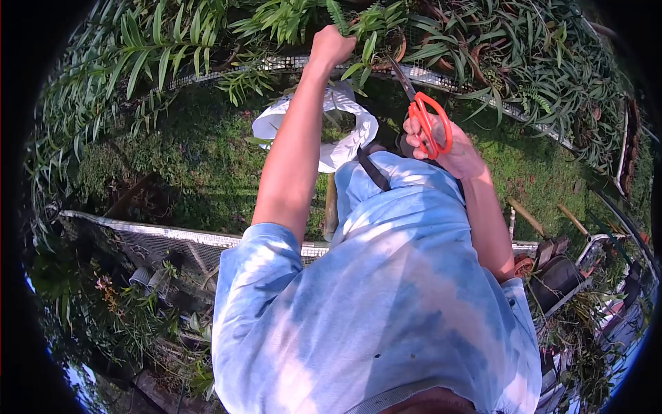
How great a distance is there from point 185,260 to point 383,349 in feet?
3.338

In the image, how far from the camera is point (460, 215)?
1.092 ft

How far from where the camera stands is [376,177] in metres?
0.409

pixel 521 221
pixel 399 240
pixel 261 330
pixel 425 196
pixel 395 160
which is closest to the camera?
pixel 261 330

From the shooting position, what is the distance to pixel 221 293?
0.234 metres

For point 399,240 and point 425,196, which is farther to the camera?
point 425,196

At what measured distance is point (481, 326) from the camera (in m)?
0.168

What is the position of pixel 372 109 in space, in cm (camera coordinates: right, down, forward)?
(17.0, -60.0, 113.9)

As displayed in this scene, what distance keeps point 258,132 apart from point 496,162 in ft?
4.985

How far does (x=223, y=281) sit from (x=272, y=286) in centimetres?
9.8

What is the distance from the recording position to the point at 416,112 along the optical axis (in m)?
0.298

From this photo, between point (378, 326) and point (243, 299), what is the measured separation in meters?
0.144

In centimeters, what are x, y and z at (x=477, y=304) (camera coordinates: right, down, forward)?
(15.5, 10.8, 19.3)

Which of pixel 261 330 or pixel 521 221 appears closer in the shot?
pixel 261 330

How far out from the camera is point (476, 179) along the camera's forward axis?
0.964 feet

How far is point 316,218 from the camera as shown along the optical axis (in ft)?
4.808

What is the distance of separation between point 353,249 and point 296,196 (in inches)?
4.38

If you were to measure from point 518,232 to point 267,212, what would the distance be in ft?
6.881

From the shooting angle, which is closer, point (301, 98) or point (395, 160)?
point (301, 98)

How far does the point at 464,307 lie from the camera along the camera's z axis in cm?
19.0

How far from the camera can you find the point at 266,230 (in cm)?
25.9

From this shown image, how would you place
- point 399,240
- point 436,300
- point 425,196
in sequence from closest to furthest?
point 436,300
point 399,240
point 425,196

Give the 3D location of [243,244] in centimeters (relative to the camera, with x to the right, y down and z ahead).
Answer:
(-13.7, 4.4, 26.6)
